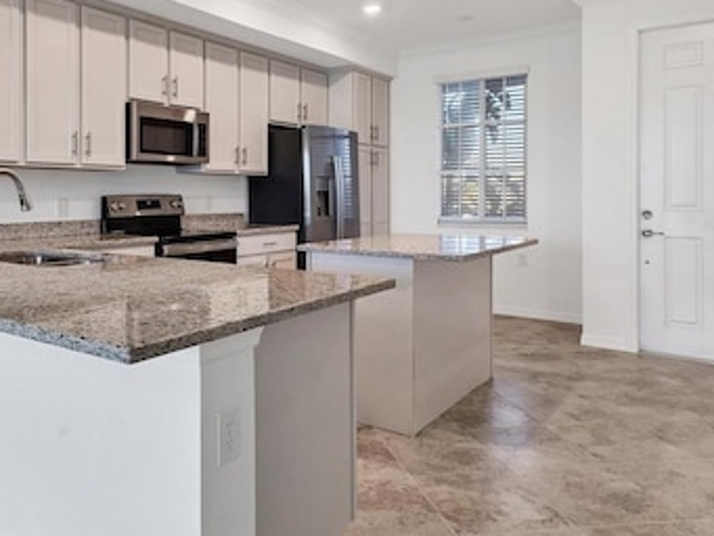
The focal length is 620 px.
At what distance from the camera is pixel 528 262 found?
20.0 feet

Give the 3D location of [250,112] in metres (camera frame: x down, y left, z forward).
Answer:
(-1.27, 0.87, 4.86)

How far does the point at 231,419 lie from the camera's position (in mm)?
1359

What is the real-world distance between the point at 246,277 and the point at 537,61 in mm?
4769

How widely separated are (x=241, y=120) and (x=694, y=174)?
3.24 meters

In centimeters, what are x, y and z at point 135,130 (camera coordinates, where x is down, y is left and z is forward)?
(-88, 143, 377)

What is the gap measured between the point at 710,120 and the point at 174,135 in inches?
144

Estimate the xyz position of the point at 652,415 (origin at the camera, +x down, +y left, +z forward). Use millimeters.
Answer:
(733, -1482, 3585)

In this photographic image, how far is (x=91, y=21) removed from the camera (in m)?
3.46

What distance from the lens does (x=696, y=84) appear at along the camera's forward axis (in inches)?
180

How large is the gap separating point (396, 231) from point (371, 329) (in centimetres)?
361

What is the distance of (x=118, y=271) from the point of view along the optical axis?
2051mm

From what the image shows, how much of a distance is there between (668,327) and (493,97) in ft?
8.44

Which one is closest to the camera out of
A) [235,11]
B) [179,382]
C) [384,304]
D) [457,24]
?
[179,382]

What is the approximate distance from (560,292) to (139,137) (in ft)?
13.1

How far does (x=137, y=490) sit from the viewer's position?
1.41 meters

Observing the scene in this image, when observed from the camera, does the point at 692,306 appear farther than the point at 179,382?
Yes

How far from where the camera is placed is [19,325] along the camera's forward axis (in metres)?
1.19

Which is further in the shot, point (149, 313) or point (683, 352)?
point (683, 352)

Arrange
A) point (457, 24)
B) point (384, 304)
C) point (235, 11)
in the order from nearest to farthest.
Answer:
point (384, 304), point (235, 11), point (457, 24)

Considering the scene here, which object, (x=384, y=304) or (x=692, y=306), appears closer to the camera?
(x=384, y=304)

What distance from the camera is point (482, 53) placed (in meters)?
6.05

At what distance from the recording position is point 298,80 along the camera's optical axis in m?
5.42
